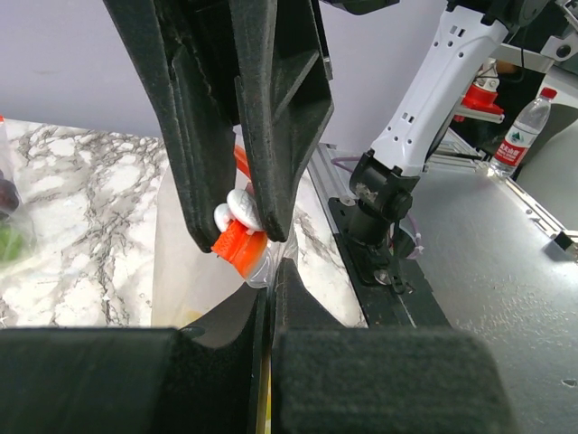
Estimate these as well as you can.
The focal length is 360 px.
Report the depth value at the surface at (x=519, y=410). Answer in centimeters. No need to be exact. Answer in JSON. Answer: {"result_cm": 41}
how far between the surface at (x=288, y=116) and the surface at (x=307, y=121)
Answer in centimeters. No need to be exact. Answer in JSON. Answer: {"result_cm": 1}
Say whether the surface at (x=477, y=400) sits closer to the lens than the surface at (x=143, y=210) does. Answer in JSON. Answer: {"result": true}
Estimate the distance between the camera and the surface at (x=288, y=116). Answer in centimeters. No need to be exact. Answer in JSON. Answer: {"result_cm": 14}
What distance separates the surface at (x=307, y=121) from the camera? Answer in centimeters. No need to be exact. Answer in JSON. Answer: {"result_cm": 14}
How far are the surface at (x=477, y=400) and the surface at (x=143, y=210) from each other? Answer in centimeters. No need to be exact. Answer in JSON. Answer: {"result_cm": 54}
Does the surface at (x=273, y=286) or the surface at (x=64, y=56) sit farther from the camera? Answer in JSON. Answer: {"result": "surface at (x=64, y=56)"}
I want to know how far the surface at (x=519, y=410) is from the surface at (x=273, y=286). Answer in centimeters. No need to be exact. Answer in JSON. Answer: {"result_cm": 45}
